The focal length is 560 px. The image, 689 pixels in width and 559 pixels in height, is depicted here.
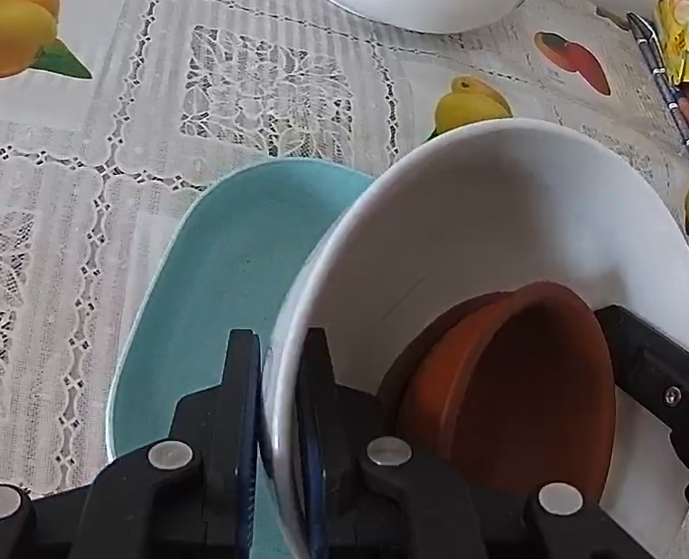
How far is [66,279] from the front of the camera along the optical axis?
0.177 meters

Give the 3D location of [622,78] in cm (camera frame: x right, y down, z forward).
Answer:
(24.8, -16.4, 41.9)

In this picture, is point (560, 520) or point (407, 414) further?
point (407, 414)

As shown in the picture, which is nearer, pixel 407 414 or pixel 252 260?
pixel 407 414

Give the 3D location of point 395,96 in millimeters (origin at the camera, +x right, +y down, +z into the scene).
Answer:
(27, -93, 276)

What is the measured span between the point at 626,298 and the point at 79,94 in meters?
0.217

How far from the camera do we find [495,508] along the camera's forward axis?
78 mm

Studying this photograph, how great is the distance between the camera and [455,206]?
0.134 m

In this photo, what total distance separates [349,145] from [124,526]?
0.698 feet

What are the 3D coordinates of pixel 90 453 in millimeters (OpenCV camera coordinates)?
(-79, 59, 160)

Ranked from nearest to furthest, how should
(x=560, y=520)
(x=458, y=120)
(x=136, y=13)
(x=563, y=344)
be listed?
(x=560, y=520) < (x=563, y=344) < (x=136, y=13) < (x=458, y=120)

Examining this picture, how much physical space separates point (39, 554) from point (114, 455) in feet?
0.234

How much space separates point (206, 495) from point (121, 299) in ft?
0.405

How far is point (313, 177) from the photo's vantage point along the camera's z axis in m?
0.196

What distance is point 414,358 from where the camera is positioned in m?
0.113

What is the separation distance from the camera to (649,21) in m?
0.478

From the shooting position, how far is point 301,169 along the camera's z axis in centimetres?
19.4

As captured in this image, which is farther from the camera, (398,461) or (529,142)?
(529,142)

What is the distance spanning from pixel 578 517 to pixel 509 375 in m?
0.056

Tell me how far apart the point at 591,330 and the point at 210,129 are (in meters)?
0.170

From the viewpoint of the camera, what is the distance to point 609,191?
0.441ft

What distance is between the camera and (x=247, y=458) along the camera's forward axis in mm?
83

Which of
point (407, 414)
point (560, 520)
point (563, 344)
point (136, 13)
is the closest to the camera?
point (560, 520)
